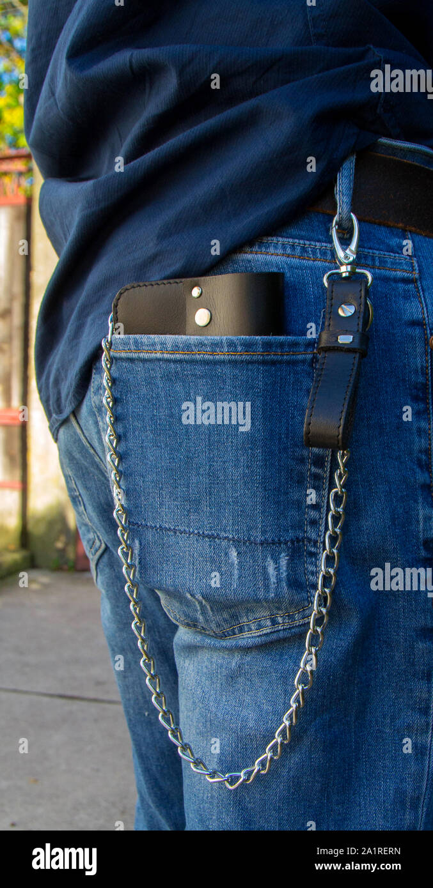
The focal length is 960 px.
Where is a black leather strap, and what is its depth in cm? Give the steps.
Location: (338, 365)
Edges: (323, 446), (350, 278)
Size in pixels = sqrt((350 - 323)**2 + (446 - 278)**2) = 170 px
Physical size ~ 11.8 cm
Depth = focal length * physical size / size in pixels = 960 * 11.8 / 170 = 66.6 cm
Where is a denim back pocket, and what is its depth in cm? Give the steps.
Location: (221, 476)
Edges: (197, 337), (248, 633)
Size in pixels = sqrt((248 - 197)**2 + (633 - 337)**2) = 300 px
Physical size ~ 21.3 cm
Depth = focal length * physical size / size in pixels = 960 * 21.3 / 300 = 68.2 cm
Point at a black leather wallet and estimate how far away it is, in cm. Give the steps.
Location: (204, 305)
Edges: (113, 309), (282, 302)
Size in pixels = sqrt((282 - 113)**2 + (309 - 302)**2) = 169 px
Physical size ~ 12.2 cm
Depth = focal length * physical size / size in pixels = 960 * 12.2 / 169 = 69.3 cm
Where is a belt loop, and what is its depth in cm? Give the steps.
Location: (345, 193)
Edges: (342, 230), (350, 154)
Size in pixels = sqrt((350 - 342)**2 + (230 - 154)**2) = 76 px
Physical size ~ 5.6 cm
Depth = focal length * physical size / size in pixels = 960 * 5.6 / 76 = 70.7 cm
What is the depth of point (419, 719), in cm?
71.1
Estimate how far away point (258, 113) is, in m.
0.71
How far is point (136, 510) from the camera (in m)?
0.72
